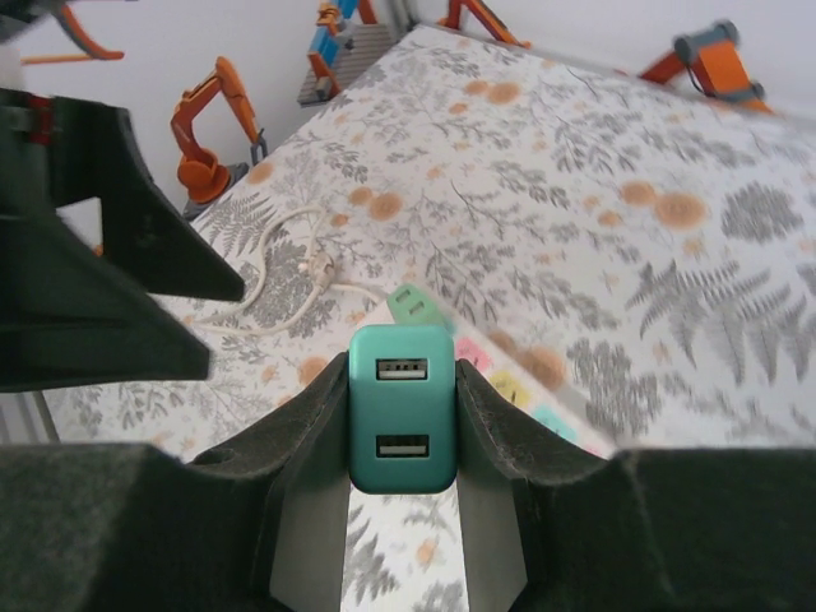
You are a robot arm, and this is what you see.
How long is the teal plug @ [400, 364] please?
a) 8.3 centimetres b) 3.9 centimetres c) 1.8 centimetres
b
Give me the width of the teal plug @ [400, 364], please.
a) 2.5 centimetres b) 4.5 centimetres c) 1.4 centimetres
a
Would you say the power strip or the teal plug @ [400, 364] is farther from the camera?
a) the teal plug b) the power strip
b
